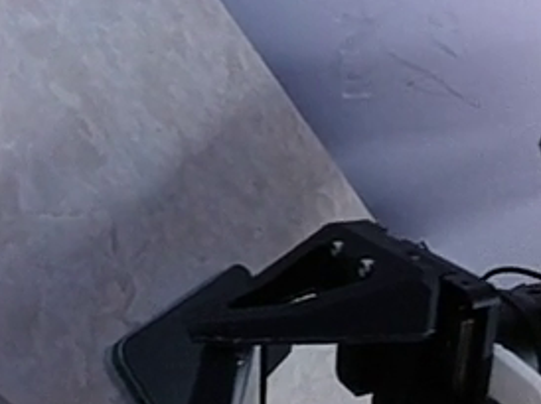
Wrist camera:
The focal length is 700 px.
which is nearer, point (129, 73) or point (32, 174)
point (32, 174)
What's the depth of point (38, 259) in this frame? Use mm.
339 mm
How far does point (508, 174) lie from the point of view of this shot? Use mm.
751 mm
